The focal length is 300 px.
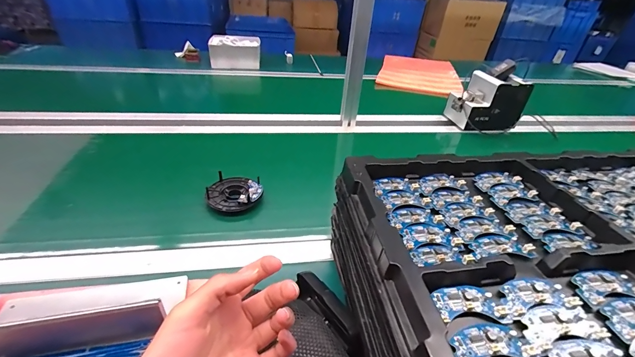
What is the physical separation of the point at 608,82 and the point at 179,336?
2.123 m

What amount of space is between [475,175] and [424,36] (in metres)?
2.543

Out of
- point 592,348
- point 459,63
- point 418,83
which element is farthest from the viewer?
point 459,63

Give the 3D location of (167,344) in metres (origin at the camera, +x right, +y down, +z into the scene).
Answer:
(-0.085, 0.094, 0.170)

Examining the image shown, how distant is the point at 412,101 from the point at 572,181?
2.871 ft

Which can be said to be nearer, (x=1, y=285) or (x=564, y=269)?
(x=564, y=269)

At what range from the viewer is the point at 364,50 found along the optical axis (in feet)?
2.477

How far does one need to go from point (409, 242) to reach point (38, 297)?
43.9cm

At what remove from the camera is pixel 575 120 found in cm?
103.8

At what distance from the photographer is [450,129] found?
0.930m

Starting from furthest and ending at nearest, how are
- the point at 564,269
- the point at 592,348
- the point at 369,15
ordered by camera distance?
the point at 369,15, the point at 564,269, the point at 592,348

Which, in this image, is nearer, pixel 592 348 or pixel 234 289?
pixel 234 289

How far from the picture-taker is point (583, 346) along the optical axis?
0.730 ft

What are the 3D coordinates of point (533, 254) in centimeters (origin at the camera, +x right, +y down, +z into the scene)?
(21.0, 7.3, 29.1)

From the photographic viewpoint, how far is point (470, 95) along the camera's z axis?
88.1 centimetres

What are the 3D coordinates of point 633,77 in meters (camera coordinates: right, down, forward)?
(1.576, -0.501, 1.495)

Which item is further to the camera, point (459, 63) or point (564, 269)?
point (459, 63)

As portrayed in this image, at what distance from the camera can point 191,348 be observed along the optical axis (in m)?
0.174

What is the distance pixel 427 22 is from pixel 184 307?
2.891 metres

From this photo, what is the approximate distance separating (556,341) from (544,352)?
1.7 centimetres

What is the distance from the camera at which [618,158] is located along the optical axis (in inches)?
17.70

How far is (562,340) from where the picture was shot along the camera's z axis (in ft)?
0.740

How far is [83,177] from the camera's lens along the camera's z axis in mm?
564
